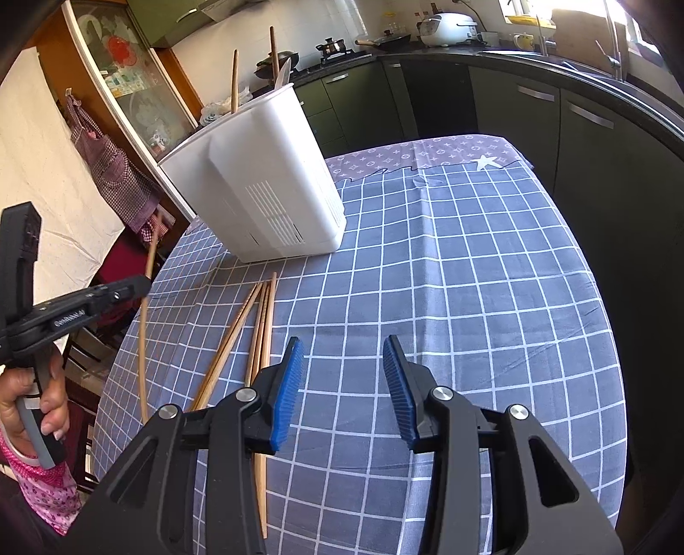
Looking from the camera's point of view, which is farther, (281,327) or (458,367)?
(281,327)

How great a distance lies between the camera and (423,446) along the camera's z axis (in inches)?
2.49

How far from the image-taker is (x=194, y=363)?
233mm

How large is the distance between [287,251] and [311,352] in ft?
0.380

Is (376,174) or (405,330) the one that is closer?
(405,330)

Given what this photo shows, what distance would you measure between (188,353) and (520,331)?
305 millimetres

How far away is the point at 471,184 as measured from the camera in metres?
0.254

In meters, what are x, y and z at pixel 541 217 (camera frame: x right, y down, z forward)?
(0.193, -0.061, 0.192)

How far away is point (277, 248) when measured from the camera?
0.266 metres

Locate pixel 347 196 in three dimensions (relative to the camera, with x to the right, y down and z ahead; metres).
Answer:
(0.009, -0.106, 0.315)

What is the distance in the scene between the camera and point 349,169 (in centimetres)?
35.9

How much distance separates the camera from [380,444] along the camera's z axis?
13.9cm

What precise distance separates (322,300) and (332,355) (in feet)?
0.175

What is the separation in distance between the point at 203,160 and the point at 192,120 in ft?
5.982

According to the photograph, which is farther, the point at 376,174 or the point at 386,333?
the point at 376,174

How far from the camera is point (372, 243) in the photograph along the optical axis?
24.9 centimetres

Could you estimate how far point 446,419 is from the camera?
0.210 ft

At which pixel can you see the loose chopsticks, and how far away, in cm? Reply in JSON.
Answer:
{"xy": [260, 326], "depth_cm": 22.6}
